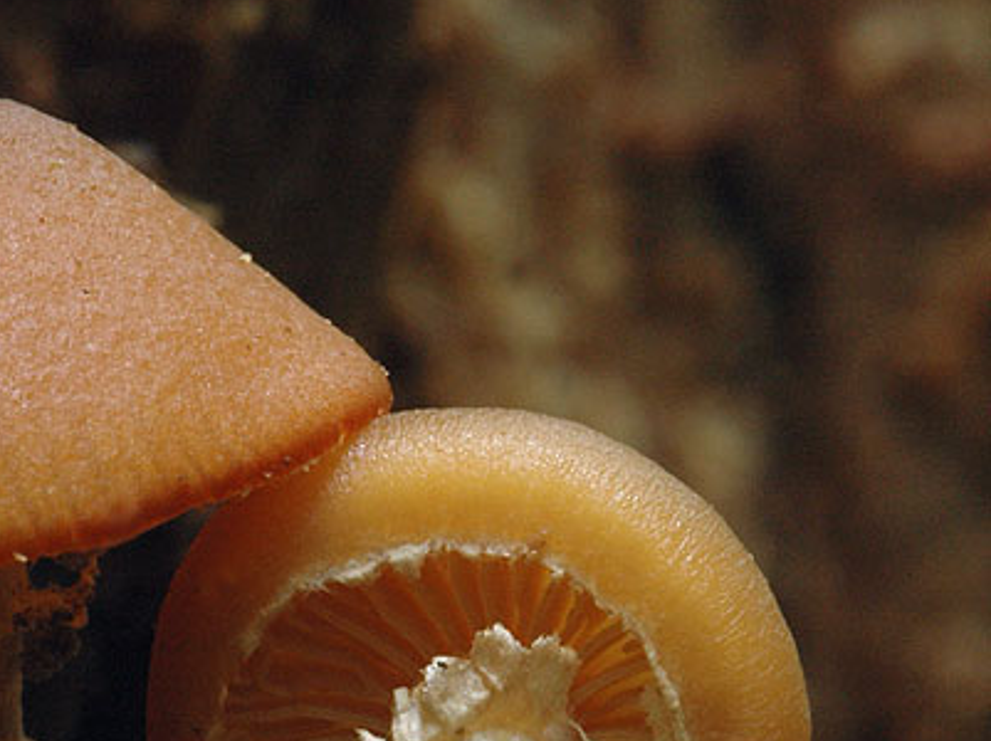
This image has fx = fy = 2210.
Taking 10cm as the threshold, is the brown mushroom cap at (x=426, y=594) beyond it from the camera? nope
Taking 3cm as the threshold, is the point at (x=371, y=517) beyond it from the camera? yep
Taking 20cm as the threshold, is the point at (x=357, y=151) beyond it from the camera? nope
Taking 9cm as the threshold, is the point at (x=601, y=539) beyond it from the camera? nope
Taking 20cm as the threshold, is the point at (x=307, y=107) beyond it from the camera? nope
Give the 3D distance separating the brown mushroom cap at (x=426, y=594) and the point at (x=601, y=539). Around 0.6cm, point to point.
